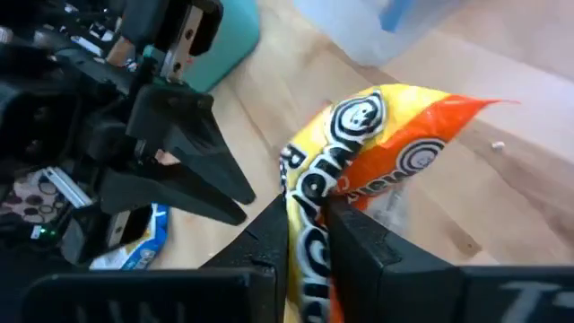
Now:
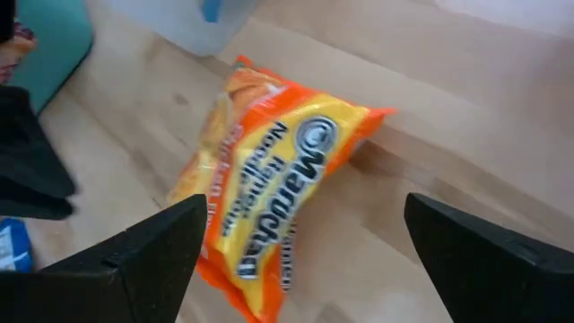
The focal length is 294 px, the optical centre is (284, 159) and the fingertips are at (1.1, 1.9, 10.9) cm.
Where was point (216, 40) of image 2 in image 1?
[386, 51]
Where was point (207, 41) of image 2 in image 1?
[376, 51]
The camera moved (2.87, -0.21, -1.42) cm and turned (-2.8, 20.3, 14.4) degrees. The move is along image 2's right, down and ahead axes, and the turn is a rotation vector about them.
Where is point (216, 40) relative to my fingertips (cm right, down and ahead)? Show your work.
In image 1: (386, 51)
Lens distortion: small
With the camera's turn undone = (386, 51) rotated by (2.8, -20.3, -14.4) degrees = (249, 30)
Shift in x = 249 - 216 = 33 px
Pixels from centre = 249 - 284 = -35 px
Depth = (focal length * move right - pixels from centre * move ahead) / shift = (294 * 2.87 - (-35) * (-1.42)) / 33 = (843.78 - 49.7) / 33 = 794.08 / 33 = 24.1 cm
Right of the camera = (x - centre x) * depth / focal length = (216 - 284) * 24.1 / 294 = -5.6 cm
Down from the camera = (y - centre y) * depth / focal length = (40 - 159) * 24.1 / 294 = -9.8 cm
From the fingertips = (right, down, depth) - fingertips = (-5.6, -9.8, 24.1) - (1.1, 1.9, 10.9) = (-6.7, -11.7, 13.2) cm
Between the fingers? no
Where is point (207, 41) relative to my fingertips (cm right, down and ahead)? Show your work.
In image 1: (376, 51)
Lens distortion: small
With the camera's turn undone = (376, 51) rotated by (2.8, -20.3, -14.4) degrees = (240, 31)
Shift in x = 240 - 207 = 33 px
Pixels from centre = 240 - 284 = -44 px
Depth = (focal length * move right - pixels from centre * move ahead) / shift = (294 * 2.87 - (-44) * (-1.42)) / 33 = (843.78 - 62.48) / 33 = 781.3 / 33 = 23.7 cm
Right of the camera = (x - centre x) * depth / focal length = (207 - 284) * 23.7 / 294 = -6.2 cm
Down from the camera = (y - centre y) * depth / focal length = (41 - 159) * 23.7 / 294 = -9.5 cm
From the fingertips = (right, down, depth) - fingertips = (-6.2, -9.5, 23.7) - (1.1, 1.9, 10.9) = (-7.3, -11.4, 12.8) cm
Between the fingers? no
